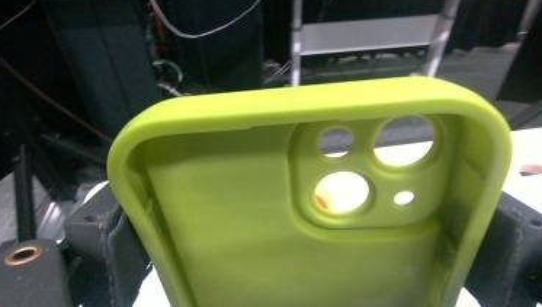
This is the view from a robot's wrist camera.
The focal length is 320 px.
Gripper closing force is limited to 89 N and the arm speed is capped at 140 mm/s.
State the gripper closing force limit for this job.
The gripper closing force limit is 89 N.
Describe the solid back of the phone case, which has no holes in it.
The back of the phone case does have holes, grouped in one upper corner.
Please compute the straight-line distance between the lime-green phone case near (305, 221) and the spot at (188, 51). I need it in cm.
around 133.4 cm
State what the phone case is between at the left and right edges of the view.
The phone case is between two dark gripper parts.
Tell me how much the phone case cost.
Can't tell from the photo.
